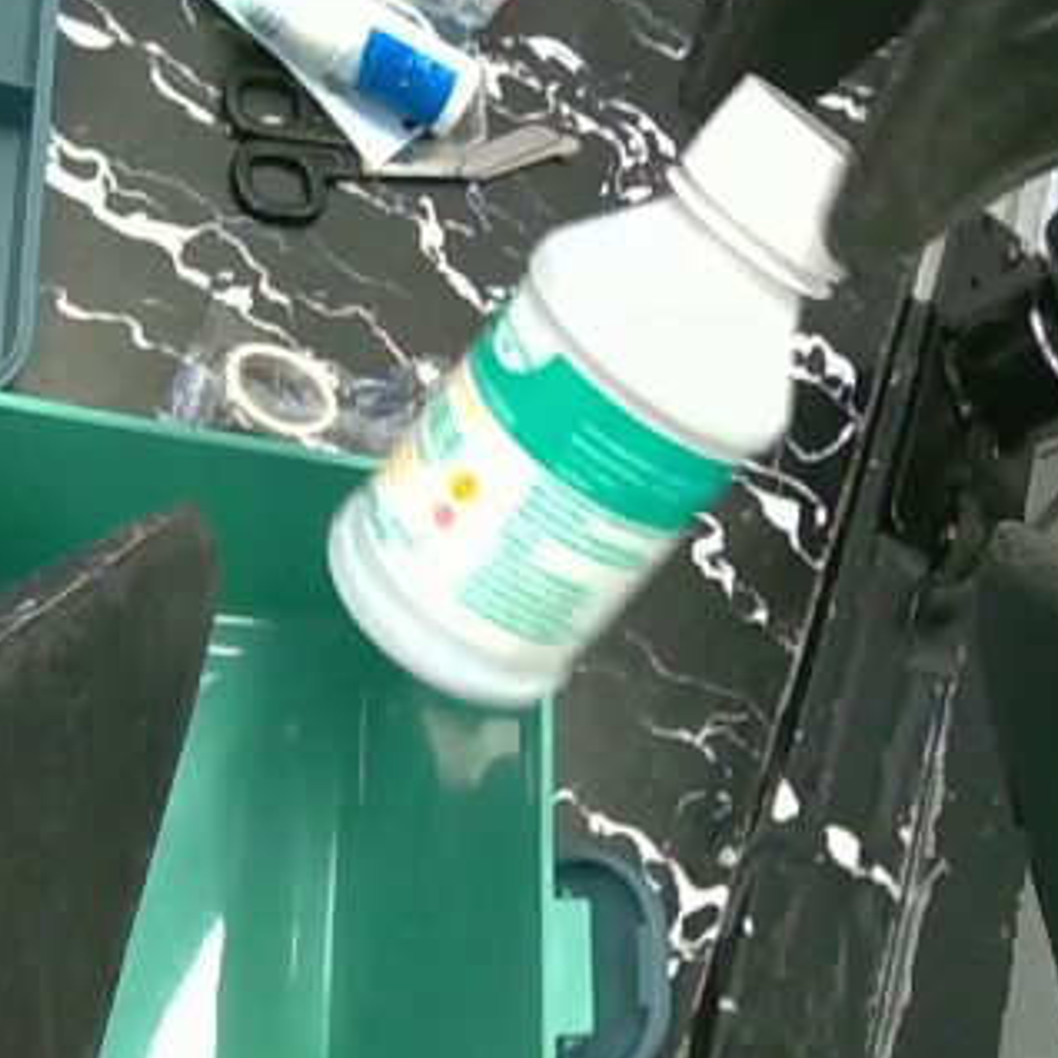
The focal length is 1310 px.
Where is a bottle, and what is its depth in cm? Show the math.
Location: (607, 404)
Opposite edges: (383, 650), (838, 142)
Size in pixels = √((838 − 383)² + (650 − 142)²) = 682 px
Physical size ≈ 10.0 cm
Distance from the camera = focal length × physical size ÷ size in pixels = 1310 × 10.0 ÷ 682 = 19.2 cm
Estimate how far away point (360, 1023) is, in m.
0.349
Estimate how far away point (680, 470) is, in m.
0.185
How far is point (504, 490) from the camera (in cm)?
18.8
